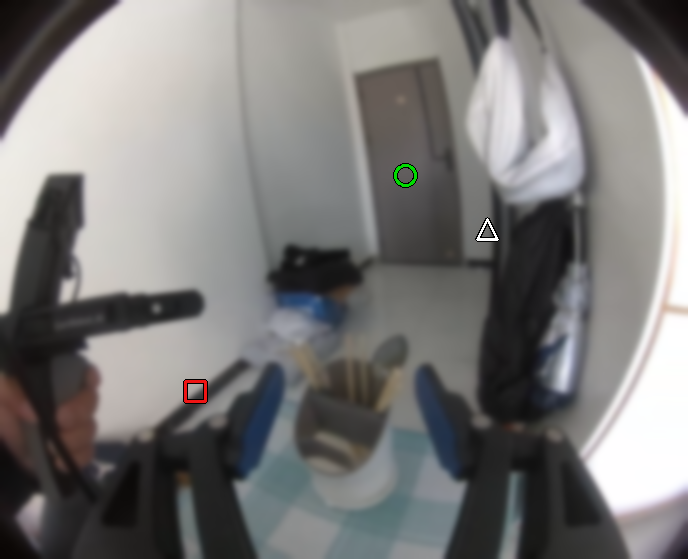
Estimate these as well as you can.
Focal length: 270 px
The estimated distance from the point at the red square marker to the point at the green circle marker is 2.4 meters.
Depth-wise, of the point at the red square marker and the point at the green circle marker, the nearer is the point at the red square marker.
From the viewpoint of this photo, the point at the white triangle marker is 2.1 meters away.
